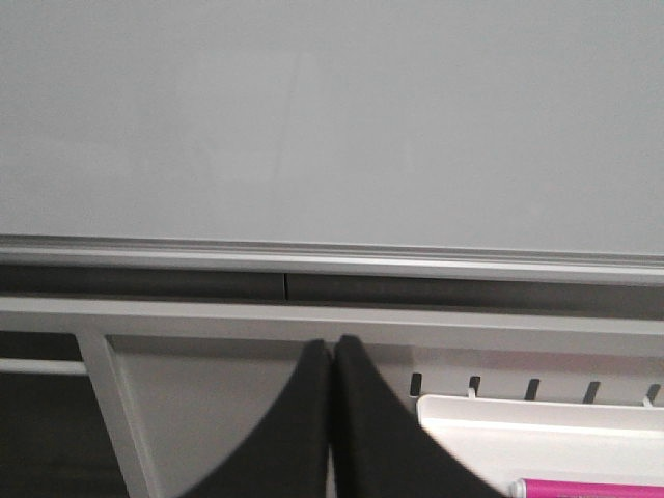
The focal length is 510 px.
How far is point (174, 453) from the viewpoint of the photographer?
1.346 ft

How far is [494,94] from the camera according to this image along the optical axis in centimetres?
25.0

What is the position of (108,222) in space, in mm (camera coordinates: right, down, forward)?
(-133, -9, 298)

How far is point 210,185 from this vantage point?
283mm

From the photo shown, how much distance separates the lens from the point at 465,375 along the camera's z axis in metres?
0.36

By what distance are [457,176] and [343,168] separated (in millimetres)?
61

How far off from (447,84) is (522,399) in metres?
0.24

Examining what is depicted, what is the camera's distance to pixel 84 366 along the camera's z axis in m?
0.36

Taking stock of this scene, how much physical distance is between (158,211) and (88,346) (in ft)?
0.39

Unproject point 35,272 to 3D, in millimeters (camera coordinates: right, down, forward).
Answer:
(-190, 22, 324)

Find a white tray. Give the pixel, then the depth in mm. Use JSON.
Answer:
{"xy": [540, 441], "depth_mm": 350}

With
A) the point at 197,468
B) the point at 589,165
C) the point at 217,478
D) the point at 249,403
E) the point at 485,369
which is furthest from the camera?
the point at 197,468

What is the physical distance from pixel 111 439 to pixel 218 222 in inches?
8.50

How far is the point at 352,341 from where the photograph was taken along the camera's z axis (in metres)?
0.11

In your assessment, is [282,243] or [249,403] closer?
[282,243]

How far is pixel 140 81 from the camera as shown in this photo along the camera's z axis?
25.6 centimetres

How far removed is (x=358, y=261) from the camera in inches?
11.65

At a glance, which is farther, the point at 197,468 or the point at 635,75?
the point at 197,468
